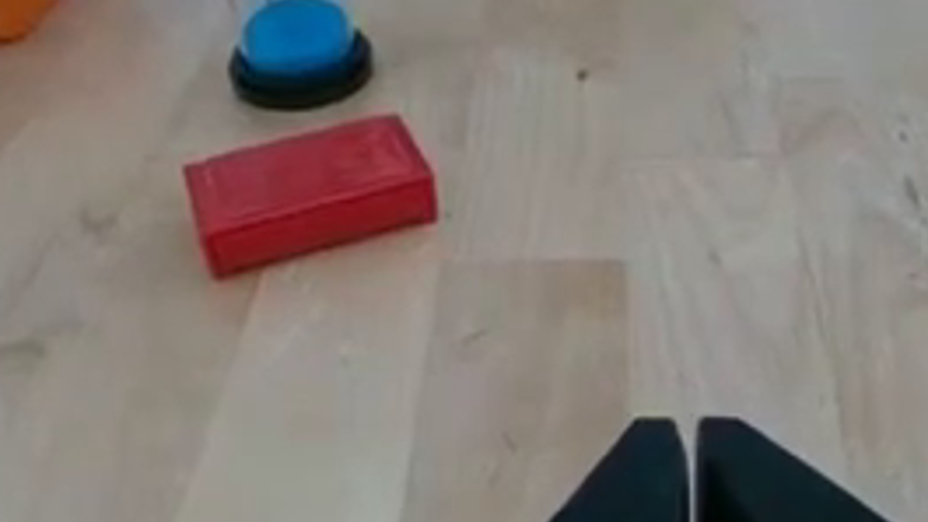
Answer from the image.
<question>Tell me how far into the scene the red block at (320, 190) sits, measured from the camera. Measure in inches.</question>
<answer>11.6 inches</answer>
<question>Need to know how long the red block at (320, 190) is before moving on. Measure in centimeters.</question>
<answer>6.0 centimeters</answer>
